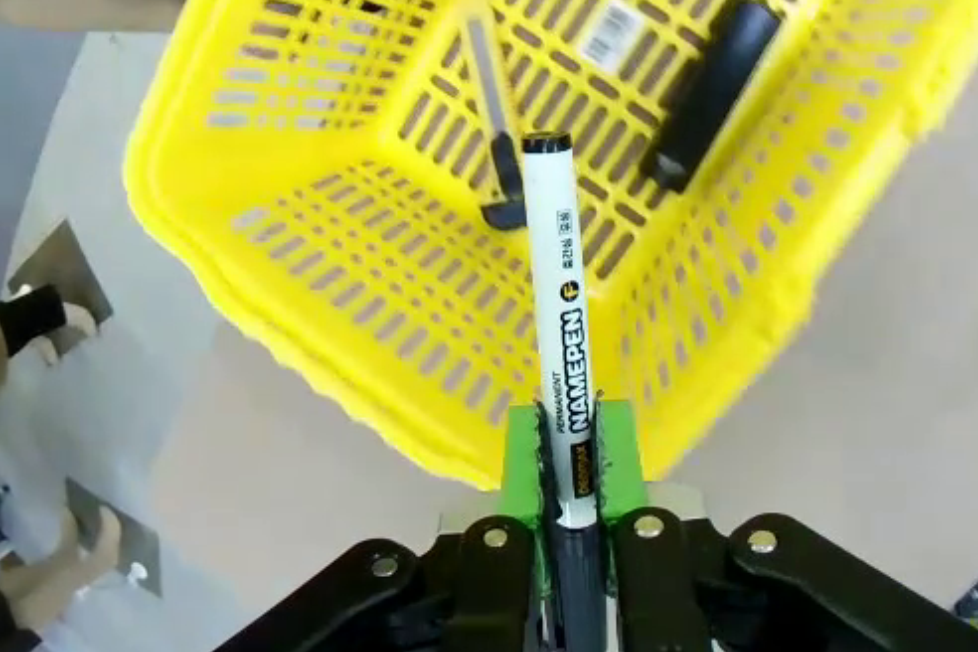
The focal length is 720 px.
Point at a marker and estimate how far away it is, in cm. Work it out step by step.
Location: (549, 171)
Opposite edges: (541, 398), (595, 395)
Size in pixels = sqrt((595 - 541)**2 + (398 - 395)**2) = 54 px
Real size ~ 1.0 cm
Depth = focal length * real size / size in pixels = 720 * 1.0 / 54 = 13.3 cm
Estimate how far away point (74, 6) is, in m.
0.444
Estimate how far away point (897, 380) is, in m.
0.418
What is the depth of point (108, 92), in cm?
152.8
